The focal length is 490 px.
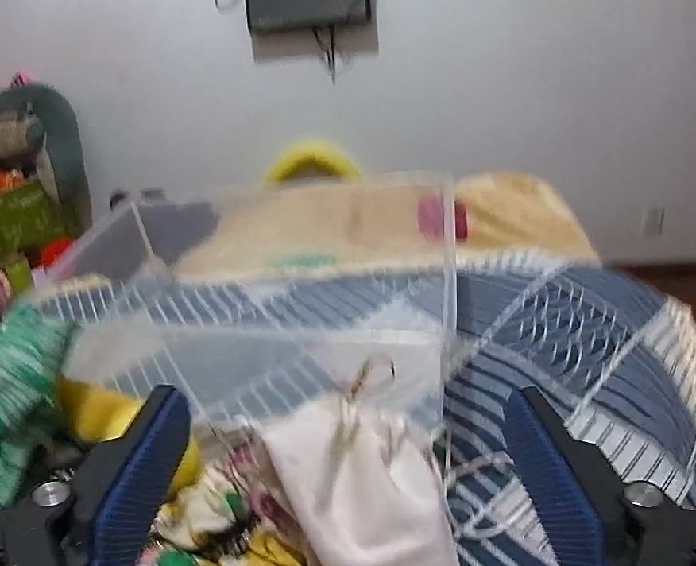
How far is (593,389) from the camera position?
0.235 meters

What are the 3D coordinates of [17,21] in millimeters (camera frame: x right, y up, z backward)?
(-1350, 1058, -1462)

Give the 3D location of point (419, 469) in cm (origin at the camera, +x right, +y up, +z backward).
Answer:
(2.5, -6.6, -16.6)

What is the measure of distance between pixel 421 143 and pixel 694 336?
140.9 cm

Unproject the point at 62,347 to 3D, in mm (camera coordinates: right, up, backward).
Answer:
(-141, -33, -212)

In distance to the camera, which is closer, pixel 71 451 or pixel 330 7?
pixel 71 451

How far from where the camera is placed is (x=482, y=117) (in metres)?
1.549

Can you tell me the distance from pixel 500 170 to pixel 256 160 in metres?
0.858

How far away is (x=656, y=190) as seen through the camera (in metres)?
1.585

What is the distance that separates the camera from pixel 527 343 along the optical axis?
0.270 metres

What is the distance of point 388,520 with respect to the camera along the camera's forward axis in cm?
14.9

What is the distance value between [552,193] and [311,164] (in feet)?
3.165

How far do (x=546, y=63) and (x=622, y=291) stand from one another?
1.436 metres

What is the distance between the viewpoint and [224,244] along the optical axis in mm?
382

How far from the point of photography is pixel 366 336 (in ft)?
0.677

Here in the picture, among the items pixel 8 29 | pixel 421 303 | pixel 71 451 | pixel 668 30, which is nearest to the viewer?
pixel 71 451

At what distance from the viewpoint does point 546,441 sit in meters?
0.090

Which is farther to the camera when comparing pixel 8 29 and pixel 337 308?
pixel 8 29

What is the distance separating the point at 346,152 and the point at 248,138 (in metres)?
0.351

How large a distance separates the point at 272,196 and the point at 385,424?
0.728 feet

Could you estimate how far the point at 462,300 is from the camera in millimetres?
323

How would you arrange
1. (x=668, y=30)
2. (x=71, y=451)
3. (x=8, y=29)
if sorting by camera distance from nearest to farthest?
(x=71, y=451), (x=668, y=30), (x=8, y=29)

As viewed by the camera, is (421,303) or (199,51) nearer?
(421,303)
